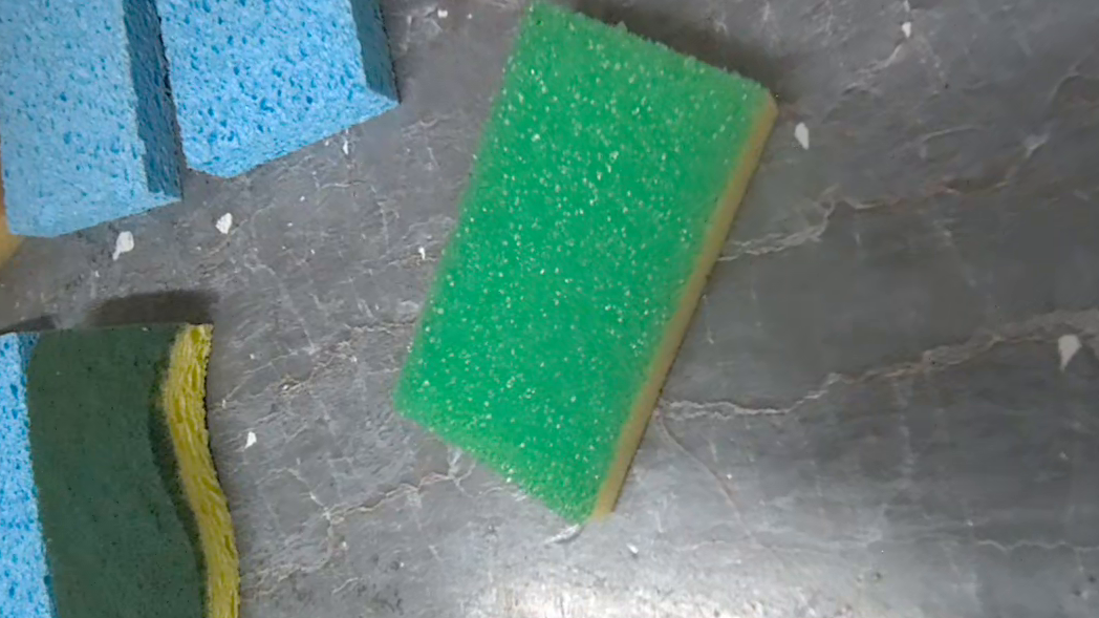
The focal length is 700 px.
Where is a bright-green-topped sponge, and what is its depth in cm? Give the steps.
Position in the image: (583, 256)
Edges: (488, 467), (660, 44)
Apparent size = sqrt((660 - 488)**2 + (467 - 44)**2) = 457 px
Actual size ~ 11.2 cm
Distance = focal length * actual size / apparent size = 700 * 11.2 / 457 = 17.2 cm
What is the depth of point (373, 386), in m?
0.230
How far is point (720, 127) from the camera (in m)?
0.169
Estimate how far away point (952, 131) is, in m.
0.170
